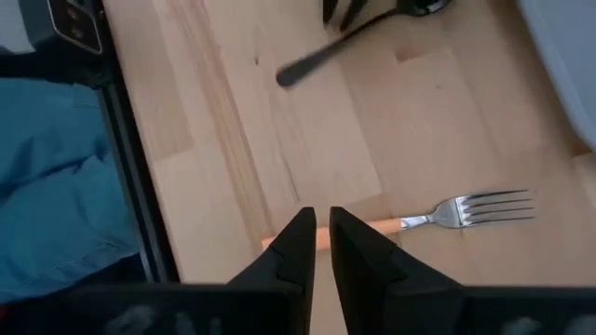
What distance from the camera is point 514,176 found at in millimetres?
230

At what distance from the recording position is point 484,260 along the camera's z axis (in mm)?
229

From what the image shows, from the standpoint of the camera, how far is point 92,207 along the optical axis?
0.46 m

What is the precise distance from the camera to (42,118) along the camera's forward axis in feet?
1.57

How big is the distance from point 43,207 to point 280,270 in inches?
22.30

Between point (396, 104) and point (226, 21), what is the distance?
165 millimetres

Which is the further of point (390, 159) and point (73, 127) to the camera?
point (73, 127)

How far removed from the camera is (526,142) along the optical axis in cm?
23.0

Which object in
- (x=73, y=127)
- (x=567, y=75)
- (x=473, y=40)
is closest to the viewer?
(x=567, y=75)

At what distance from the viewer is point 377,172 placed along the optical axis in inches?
9.57

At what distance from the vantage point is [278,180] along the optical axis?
253mm

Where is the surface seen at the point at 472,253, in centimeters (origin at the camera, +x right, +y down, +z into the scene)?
(13.4, 6.5, 23.0)

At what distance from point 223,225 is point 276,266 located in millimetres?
205

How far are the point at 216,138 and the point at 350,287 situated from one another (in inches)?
8.06

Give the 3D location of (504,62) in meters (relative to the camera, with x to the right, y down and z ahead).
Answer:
(0.163, -0.084, 0.236)

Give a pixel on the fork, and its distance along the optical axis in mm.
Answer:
(465, 212), 232 mm

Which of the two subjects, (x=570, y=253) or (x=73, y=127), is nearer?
(x=570, y=253)

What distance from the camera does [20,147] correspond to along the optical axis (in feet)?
1.54
